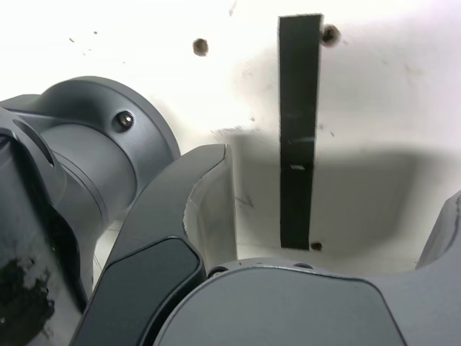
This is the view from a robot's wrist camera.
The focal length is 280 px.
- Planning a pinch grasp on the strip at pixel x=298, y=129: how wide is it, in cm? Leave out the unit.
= 1.9
